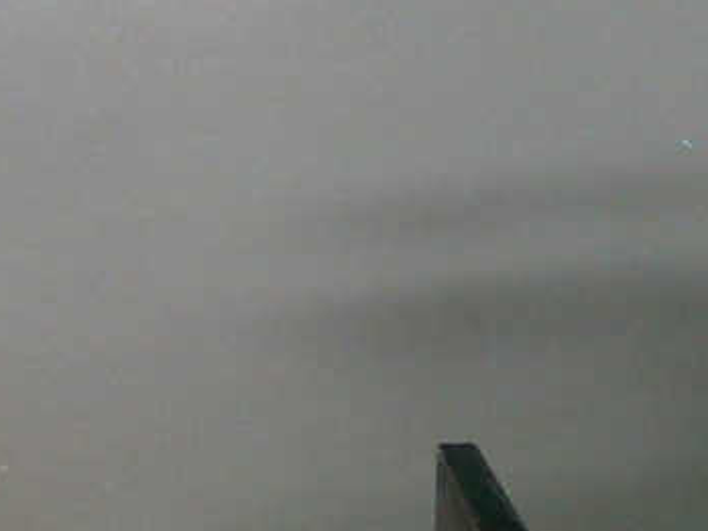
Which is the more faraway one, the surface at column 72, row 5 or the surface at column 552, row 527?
the surface at column 552, row 527
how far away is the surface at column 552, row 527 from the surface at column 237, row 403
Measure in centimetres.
25.6 cm
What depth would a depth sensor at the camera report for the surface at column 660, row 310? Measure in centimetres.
58.5 cm
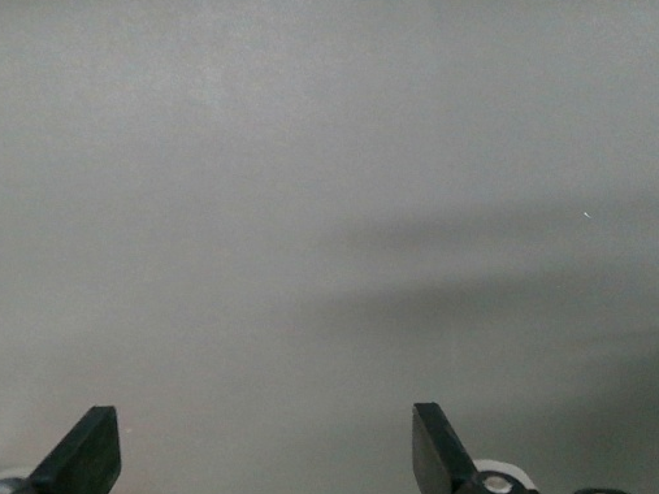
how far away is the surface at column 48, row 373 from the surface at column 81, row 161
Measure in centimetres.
24.8 cm
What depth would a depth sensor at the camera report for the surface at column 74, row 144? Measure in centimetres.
49.4 cm
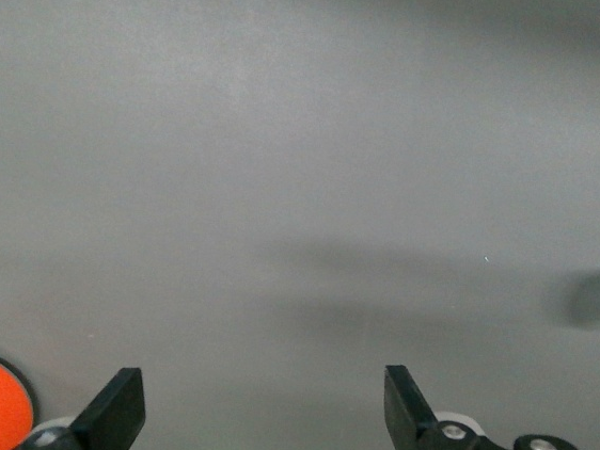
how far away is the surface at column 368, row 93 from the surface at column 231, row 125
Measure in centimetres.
17.2 cm
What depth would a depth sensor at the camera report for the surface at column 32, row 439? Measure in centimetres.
10.2 cm
